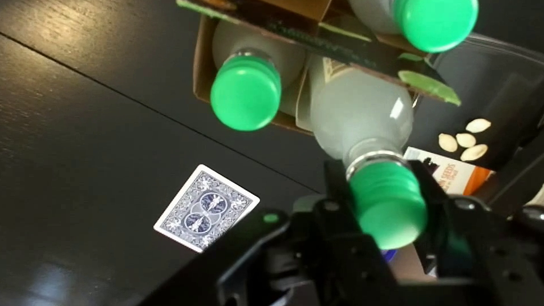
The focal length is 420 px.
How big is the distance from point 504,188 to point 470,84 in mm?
87

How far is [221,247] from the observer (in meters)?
0.109

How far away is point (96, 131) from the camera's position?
349 mm

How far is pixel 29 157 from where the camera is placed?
36.6 cm

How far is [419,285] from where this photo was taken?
95 millimetres

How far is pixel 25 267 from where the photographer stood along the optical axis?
1.414 feet

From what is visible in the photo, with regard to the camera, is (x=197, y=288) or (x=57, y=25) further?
(x=57, y=25)

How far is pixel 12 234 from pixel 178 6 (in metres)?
0.275

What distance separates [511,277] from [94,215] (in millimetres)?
375

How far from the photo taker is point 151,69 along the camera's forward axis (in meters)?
0.320

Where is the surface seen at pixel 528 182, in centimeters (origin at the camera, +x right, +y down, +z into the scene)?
(19.8, 2.3, 31.2)

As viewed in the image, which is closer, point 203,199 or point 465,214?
point 465,214

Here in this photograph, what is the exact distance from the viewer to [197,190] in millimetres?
375

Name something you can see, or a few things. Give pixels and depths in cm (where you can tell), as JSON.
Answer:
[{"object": "clear tray", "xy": [503, 84]}, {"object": "playing card", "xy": [207, 208], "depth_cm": 38.4}]

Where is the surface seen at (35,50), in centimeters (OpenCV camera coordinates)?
(-17.3, -7.5, 31.7)

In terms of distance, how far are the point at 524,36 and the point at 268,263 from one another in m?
0.282

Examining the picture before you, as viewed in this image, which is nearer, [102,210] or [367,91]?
[367,91]

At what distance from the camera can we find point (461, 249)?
4.15 inches
